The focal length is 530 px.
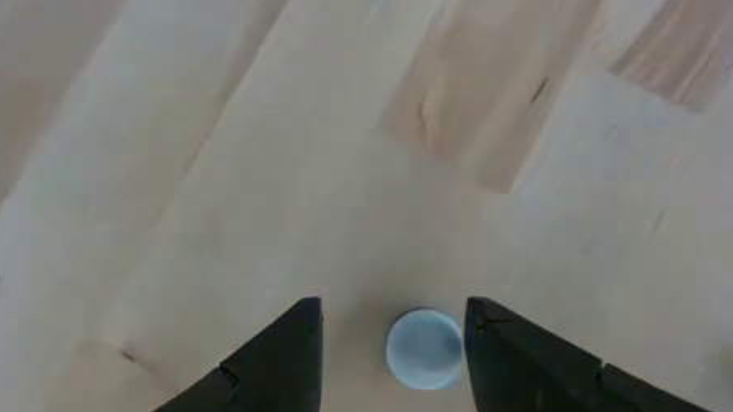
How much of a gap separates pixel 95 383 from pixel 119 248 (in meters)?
0.04

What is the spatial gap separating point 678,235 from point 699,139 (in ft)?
0.10

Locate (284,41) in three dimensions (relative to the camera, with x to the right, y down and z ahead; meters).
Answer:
(-0.026, -0.051, 0.167)

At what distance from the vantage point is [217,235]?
155mm

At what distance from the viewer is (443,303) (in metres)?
0.15

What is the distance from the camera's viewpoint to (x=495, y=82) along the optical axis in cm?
16.3

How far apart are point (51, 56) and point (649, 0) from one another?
0.614 ft

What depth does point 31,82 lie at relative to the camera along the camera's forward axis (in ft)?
0.54

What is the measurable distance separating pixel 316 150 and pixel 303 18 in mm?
43

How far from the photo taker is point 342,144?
0.16m

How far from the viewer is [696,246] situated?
15.2 cm

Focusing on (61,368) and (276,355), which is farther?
(61,368)

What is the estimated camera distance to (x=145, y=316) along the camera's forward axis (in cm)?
15.0

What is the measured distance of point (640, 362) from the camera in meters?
0.15

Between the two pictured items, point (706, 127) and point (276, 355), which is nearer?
point (276, 355)

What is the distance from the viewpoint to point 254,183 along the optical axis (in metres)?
0.16

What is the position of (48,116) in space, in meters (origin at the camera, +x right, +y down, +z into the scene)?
(-0.099, -0.028, 0.163)

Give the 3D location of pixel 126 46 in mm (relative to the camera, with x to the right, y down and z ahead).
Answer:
(-76, -50, 167)

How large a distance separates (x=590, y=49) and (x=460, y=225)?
0.222ft

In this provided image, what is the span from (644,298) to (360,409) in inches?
3.37
